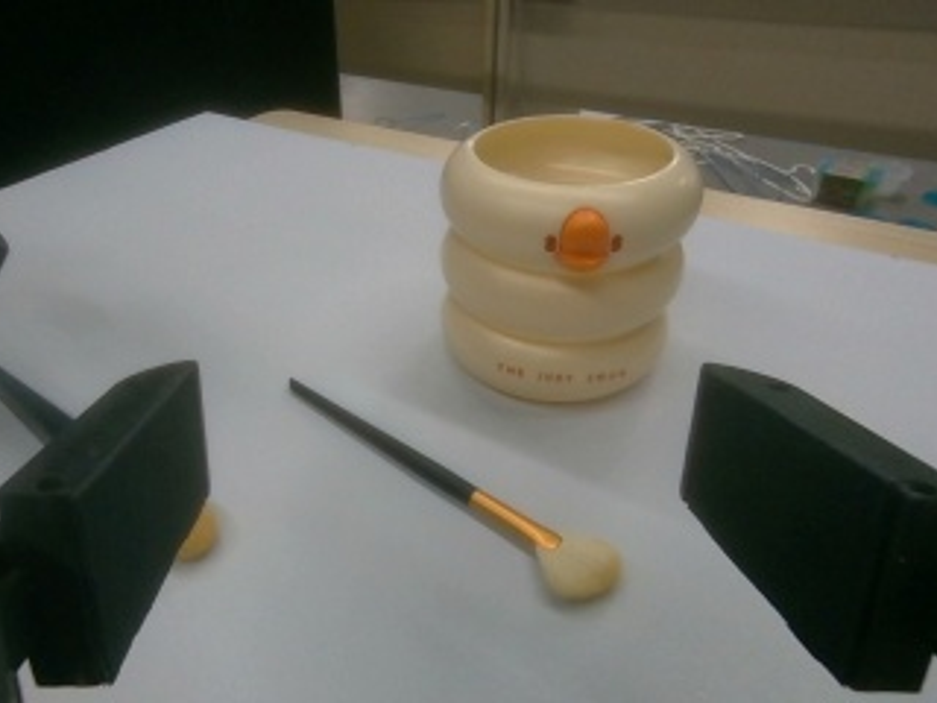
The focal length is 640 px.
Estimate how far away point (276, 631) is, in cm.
20.4
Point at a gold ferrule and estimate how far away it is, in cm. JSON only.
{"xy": [543, 537], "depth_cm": 21.6}
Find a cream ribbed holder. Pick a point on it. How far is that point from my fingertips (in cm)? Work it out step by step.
Where the fingertips would meet: at (435, 400), depth ≈ 11.2 cm
Cream ribbed holder: at (569, 188), depth ≈ 22.2 cm
Forward = object depth − fingertip depth = 22.2 − 11.2 = 11.0 cm
Right of the fingertips ≈ 5.6 cm
Down from the fingertips ≈ -6.6 cm
Distance = √(forward² + right² + down²) = √(11.0² + 5.6² + (-6.6)²) = 14.0 cm
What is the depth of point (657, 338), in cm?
27.0
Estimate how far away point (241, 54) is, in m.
1.264
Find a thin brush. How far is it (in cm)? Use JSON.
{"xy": [578, 560], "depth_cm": 20.6}
